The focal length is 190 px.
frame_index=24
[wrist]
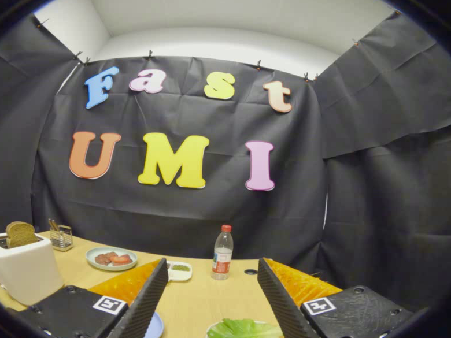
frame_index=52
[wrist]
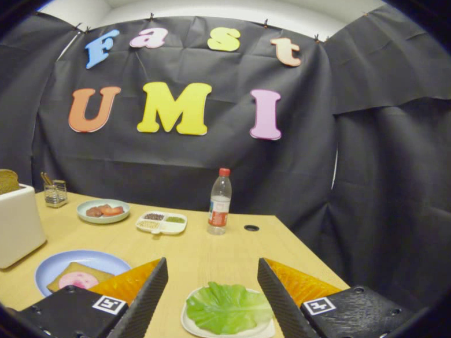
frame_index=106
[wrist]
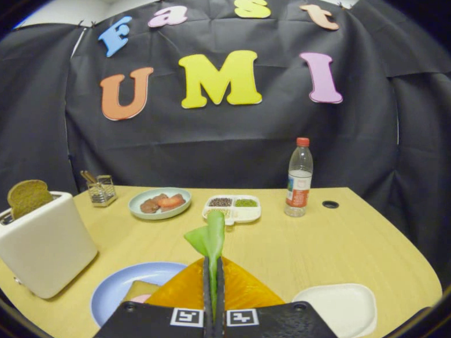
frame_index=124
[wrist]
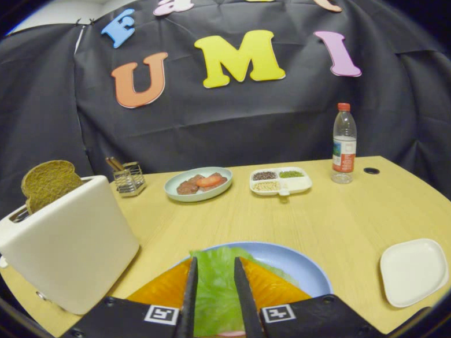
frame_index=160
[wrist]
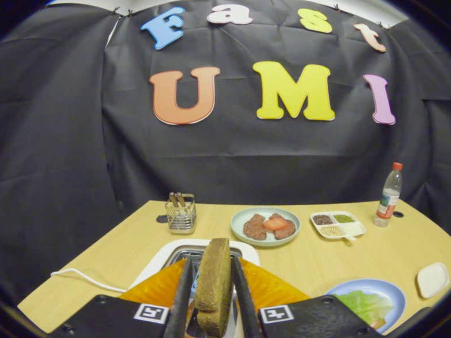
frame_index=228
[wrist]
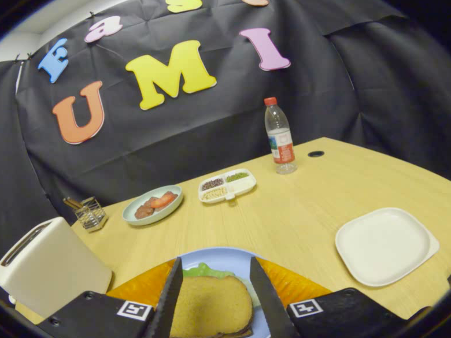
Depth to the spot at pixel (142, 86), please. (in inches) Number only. 27.3
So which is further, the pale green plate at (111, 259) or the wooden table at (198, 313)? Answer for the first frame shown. pale green plate
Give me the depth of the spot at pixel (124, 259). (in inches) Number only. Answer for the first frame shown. 21.8
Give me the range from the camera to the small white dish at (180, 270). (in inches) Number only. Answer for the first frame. 22.2
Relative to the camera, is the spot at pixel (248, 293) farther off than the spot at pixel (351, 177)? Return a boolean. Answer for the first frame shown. False
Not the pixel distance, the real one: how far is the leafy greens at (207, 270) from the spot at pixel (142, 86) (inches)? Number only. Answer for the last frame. 32.6
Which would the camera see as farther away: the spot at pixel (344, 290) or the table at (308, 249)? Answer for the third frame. table at (308, 249)
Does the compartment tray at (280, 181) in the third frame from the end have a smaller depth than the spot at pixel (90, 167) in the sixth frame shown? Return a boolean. True
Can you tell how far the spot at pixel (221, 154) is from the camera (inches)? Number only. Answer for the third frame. 32.2
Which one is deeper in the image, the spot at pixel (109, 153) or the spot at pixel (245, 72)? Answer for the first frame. spot at pixel (245, 72)
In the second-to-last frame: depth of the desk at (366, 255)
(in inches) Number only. 12.3
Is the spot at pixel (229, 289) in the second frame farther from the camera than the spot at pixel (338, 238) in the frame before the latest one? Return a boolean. False
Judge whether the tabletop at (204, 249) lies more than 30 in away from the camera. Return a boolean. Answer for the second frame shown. False
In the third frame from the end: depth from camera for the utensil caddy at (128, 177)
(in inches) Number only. 21.1
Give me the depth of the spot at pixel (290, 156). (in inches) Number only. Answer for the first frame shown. 40.8
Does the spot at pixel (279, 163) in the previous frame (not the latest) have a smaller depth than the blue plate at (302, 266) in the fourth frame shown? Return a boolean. False
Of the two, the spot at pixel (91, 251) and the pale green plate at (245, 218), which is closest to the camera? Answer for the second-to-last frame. spot at pixel (91, 251)
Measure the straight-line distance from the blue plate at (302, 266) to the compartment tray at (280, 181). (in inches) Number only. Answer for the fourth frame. 12.8
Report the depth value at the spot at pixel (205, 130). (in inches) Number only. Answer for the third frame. 31.5
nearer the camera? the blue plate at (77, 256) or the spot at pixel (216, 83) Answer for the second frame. blue plate at (77, 256)
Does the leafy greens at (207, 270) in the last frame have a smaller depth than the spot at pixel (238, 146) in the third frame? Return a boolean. True
